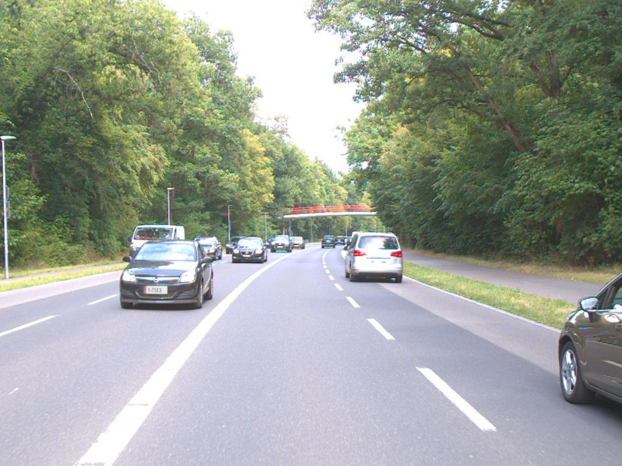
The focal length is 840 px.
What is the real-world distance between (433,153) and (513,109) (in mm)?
16416

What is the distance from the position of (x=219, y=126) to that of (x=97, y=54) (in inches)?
1754

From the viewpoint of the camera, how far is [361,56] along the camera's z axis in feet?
136

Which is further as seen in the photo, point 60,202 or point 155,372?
point 60,202

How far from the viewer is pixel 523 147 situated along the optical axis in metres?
39.1

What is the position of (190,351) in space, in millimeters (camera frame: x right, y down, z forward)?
(-1621, 1526, 11297)

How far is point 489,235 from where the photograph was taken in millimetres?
50709

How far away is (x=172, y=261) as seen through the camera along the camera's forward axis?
19121mm

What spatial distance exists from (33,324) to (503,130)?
3306 cm

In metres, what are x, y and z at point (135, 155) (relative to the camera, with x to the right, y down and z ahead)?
(-11.85, -4.99, 56.55)

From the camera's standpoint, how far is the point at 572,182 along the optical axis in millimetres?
29839

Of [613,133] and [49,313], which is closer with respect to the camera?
[49,313]

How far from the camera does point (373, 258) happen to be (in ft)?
93.7

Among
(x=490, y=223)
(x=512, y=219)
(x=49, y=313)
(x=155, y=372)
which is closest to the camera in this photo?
(x=155, y=372)

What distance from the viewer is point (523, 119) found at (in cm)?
4277

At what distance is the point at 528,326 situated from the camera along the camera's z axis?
1528 cm

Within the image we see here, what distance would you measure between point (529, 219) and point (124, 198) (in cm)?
3637

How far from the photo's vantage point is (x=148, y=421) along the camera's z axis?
279 inches

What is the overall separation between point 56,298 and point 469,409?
50.7ft

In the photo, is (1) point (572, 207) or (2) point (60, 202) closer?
(1) point (572, 207)

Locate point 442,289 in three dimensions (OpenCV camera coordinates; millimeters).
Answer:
(4054, 1675, 26060)

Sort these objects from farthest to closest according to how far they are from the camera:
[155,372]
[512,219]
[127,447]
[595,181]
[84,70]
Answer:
1. [84,70]
2. [512,219]
3. [595,181]
4. [155,372]
5. [127,447]

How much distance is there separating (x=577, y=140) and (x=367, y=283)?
28.6ft
